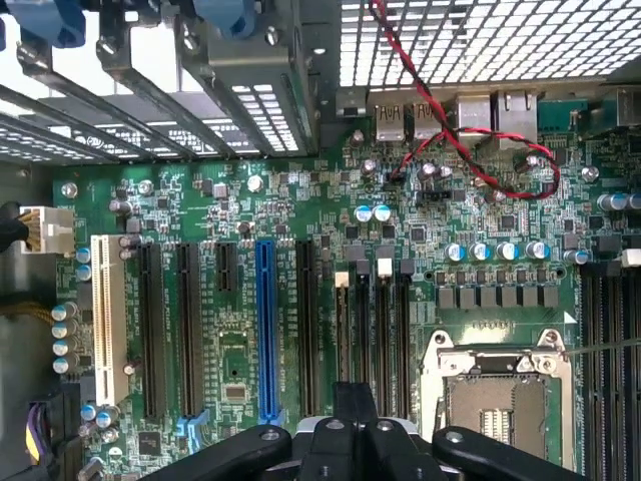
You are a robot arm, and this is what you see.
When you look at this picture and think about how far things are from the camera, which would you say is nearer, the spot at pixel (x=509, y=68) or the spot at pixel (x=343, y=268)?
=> The spot at pixel (x=509, y=68), it seems.
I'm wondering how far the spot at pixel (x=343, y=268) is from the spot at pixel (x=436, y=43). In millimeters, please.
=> They're about 112 mm apart.
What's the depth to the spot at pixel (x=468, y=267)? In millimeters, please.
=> 203 mm or so.
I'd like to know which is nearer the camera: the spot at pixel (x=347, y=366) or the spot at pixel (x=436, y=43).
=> The closer one is the spot at pixel (x=436, y=43).
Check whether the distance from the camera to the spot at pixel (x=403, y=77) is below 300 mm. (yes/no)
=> Yes
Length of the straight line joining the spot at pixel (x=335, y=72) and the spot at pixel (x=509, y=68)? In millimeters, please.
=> approx 68 mm
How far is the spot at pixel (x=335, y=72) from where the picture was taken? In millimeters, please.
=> The camera is 152 mm from the spot at pixel (x=335, y=72).
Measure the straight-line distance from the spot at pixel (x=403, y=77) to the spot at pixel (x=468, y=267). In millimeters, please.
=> Estimated: 100 mm.
